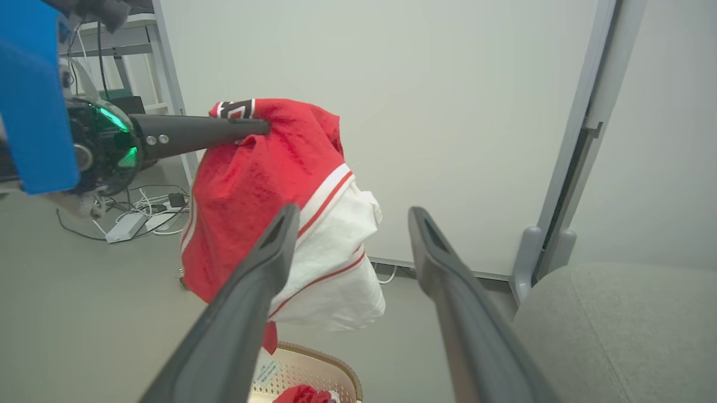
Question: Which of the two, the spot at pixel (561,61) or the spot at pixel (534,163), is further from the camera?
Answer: The spot at pixel (534,163).

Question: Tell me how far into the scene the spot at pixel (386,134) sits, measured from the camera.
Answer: About 661 millimeters.

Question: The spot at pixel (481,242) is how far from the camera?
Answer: About 726 millimeters.

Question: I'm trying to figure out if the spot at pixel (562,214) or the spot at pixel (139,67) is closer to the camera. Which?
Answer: The spot at pixel (562,214).

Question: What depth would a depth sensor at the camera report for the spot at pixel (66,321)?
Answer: About 727 millimeters.

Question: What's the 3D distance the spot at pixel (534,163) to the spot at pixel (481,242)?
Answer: About 238 millimeters.

